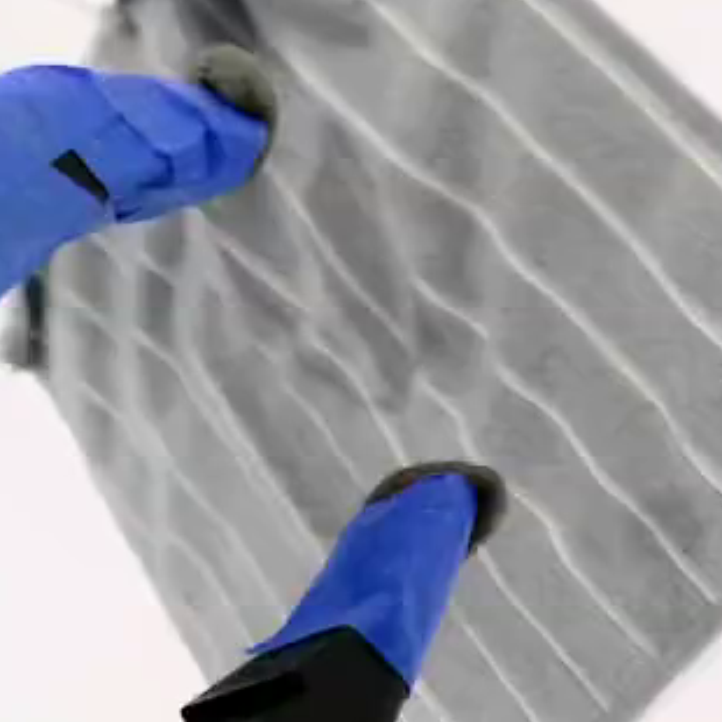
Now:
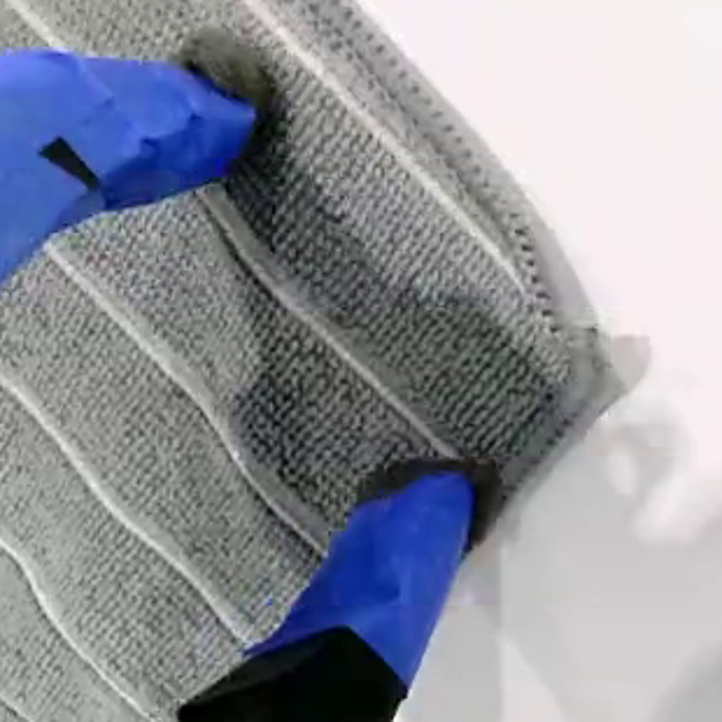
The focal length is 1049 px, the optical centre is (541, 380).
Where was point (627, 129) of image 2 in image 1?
out of view
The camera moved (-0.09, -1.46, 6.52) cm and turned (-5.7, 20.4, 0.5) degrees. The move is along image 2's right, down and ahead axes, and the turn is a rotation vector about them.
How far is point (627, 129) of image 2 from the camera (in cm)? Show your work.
Same point in image 1: out of view, so can't triangulate
Estimated depth ≈ 13.4 cm
